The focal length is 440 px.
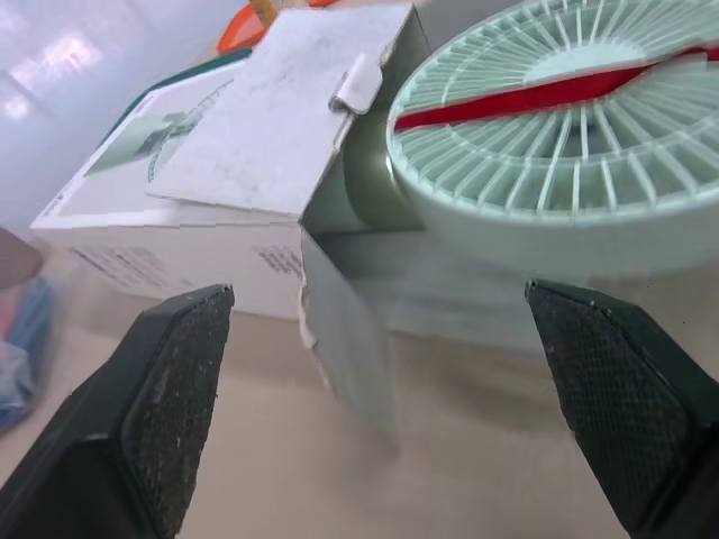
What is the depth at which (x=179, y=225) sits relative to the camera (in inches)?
8.72

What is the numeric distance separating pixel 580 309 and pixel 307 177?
0.123m

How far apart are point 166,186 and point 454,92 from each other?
5.69 inches

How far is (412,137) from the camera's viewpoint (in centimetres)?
16.8

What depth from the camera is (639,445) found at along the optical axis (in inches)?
2.55

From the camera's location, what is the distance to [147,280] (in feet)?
1.050

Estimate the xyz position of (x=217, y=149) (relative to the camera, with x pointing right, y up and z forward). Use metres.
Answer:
(-0.071, 0.060, 0.219)

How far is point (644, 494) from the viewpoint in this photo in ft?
0.211

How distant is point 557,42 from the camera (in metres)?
0.174

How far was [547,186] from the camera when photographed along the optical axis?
0.122m

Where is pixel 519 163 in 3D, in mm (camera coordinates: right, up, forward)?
(49, 33, 135)

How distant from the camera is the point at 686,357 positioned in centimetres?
6.4

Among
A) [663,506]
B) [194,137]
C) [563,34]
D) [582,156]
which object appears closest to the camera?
[663,506]

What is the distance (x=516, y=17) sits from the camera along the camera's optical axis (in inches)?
7.64

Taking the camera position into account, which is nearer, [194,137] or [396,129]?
[396,129]

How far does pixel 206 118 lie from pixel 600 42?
0.632 feet

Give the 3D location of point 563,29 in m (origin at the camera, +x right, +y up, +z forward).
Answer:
(0.082, 0.097, 0.176)

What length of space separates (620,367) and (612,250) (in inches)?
2.22

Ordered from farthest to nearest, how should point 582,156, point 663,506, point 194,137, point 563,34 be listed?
point 194,137
point 563,34
point 582,156
point 663,506

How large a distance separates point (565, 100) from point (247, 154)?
5.31 inches

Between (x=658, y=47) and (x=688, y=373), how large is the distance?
13.2cm

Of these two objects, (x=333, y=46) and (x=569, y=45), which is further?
(x=333, y=46)
